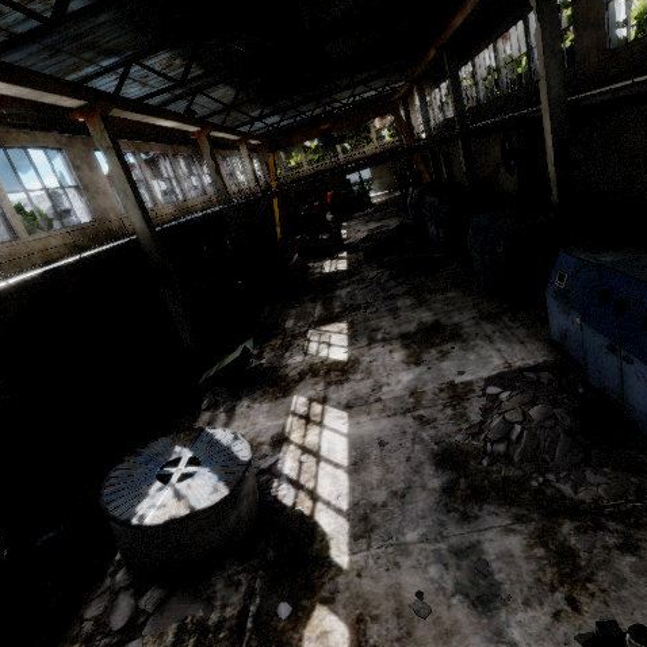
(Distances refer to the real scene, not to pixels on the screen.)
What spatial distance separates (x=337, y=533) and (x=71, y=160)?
16182 mm

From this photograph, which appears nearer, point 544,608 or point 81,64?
point 544,608

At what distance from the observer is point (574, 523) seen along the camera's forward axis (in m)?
4.74

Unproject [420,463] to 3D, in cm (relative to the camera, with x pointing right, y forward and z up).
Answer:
(142, 634, -207)

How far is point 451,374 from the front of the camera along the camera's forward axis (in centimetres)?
842

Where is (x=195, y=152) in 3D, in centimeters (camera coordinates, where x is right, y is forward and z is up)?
(-855, 2907, 1136)

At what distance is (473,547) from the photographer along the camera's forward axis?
15.8ft

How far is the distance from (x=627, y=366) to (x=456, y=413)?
2506 millimetres

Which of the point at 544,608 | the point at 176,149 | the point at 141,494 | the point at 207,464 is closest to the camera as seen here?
the point at 544,608

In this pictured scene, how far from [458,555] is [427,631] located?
2.98 feet

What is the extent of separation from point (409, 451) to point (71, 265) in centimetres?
911

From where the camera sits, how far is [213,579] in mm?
5442

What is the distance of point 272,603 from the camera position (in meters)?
4.89

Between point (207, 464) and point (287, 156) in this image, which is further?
point (287, 156)

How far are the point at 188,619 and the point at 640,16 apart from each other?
30.5m

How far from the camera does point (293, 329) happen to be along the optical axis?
45.1 ft

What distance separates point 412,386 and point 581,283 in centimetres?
337

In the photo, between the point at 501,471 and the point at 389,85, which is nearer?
the point at 501,471

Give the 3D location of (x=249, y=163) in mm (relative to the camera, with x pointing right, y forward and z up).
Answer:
(-5214, 30657, 11213)

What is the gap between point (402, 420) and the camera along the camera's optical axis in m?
7.47

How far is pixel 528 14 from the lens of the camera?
1813 centimetres

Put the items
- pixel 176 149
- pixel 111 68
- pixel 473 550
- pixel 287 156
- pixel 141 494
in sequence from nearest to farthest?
1. pixel 473 550
2. pixel 141 494
3. pixel 111 68
4. pixel 176 149
5. pixel 287 156

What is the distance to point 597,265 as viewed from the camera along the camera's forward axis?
21.9 ft
